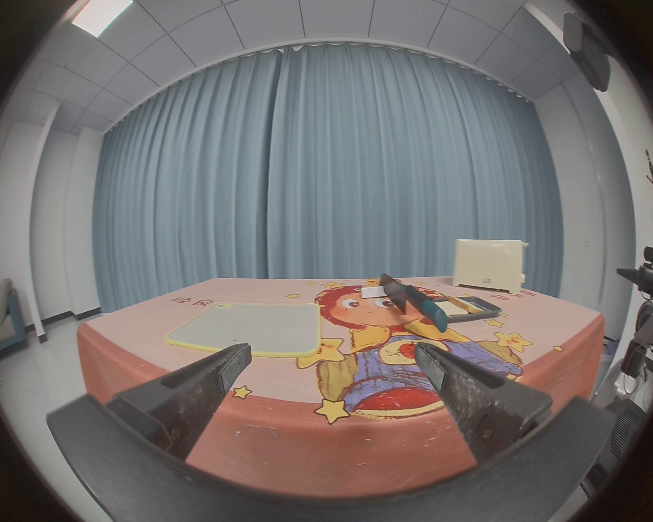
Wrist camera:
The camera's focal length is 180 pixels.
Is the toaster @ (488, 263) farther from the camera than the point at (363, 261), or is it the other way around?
point at (363, 261)
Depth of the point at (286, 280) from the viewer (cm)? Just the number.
68.2
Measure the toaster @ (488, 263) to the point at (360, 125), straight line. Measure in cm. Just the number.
123.6
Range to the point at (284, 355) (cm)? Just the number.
21.3
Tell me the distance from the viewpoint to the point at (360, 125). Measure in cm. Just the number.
110.4
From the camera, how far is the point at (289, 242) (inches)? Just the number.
48.2
